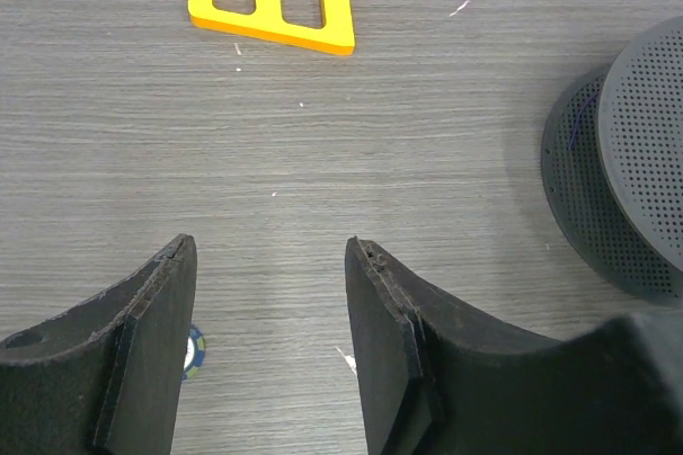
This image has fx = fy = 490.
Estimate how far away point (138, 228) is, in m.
0.342
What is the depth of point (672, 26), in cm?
32.7
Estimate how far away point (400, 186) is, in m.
0.360
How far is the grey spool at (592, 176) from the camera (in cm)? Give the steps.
True span ≈ 16.1 cm
Edges: (562, 93), (636, 296)
Span in the image = √((636 − 562)² + (296 − 93)²) = 216 px
Depth = focal length × true span / span in the image = 490 × 16.1 / 216 = 36.5 cm
